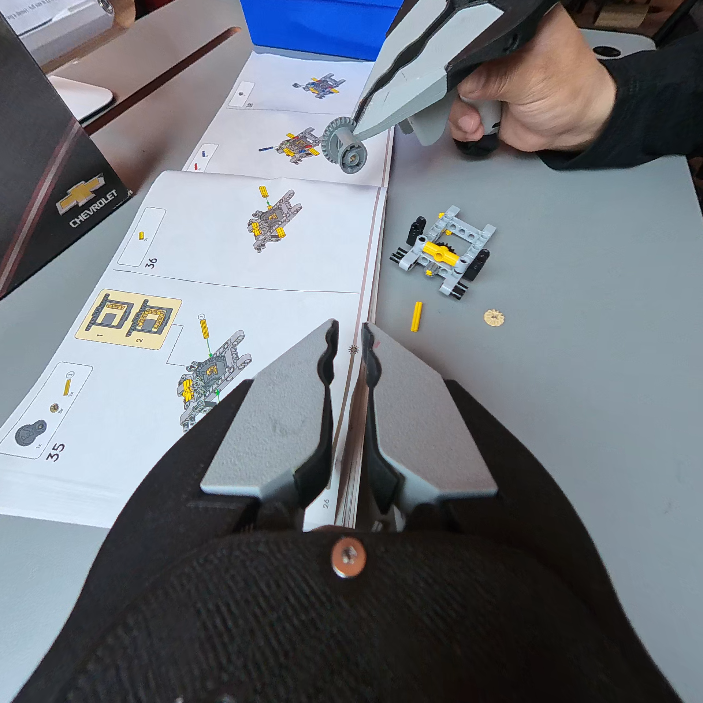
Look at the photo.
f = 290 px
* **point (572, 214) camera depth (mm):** 249
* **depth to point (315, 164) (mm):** 277
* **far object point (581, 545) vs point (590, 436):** point (590, 436)
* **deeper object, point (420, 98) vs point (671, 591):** point (420, 98)
